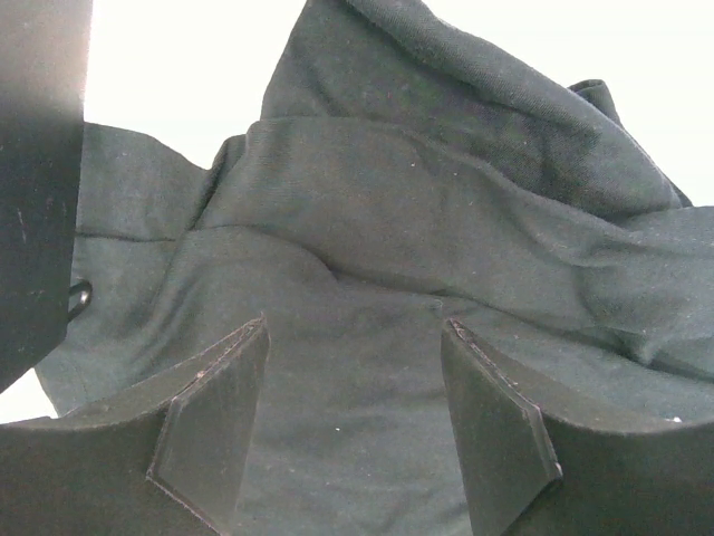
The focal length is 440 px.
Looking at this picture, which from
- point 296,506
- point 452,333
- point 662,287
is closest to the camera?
point 452,333

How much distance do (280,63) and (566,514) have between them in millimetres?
171

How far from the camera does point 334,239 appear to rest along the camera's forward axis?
194 millimetres

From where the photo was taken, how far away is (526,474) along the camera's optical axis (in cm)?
7.6

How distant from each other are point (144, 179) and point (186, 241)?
34 millimetres

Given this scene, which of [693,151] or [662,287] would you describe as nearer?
[662,287]

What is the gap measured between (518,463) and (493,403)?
16mm

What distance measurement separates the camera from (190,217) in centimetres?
19.2

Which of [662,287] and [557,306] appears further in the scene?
[557,306]

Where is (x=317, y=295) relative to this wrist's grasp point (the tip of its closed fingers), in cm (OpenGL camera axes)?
(-1.7, 0.9, -5.4)

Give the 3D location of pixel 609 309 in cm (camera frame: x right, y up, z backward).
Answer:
(10.4, -1.5, -18.0)

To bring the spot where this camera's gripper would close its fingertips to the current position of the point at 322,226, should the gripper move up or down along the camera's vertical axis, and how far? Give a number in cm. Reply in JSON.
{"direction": "up", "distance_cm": 3.9}

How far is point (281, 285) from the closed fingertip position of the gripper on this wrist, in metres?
0.064

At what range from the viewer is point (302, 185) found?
0.604ft

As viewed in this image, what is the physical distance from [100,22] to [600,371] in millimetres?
252

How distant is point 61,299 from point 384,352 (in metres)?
0.143

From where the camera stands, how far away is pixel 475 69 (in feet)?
0.459

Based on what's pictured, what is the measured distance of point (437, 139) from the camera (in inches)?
6.98

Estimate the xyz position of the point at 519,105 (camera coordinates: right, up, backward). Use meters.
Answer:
(0.055, 0.057, -0.148)

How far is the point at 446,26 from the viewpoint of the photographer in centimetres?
13.5

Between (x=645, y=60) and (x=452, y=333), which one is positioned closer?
(x=452, y=333)

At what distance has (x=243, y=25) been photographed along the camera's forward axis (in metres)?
0.169

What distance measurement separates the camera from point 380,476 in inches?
9.44

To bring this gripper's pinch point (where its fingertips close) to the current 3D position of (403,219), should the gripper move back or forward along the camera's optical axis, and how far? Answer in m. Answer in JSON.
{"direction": "forward", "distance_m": 0.040}

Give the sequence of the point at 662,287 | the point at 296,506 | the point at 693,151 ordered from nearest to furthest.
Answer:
the point at 662,287, the point at 693,151, the point at 296,506

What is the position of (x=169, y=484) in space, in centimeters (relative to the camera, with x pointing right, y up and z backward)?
(-3.1, -3.5, -7.2)

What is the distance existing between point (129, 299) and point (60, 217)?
2.39 inches
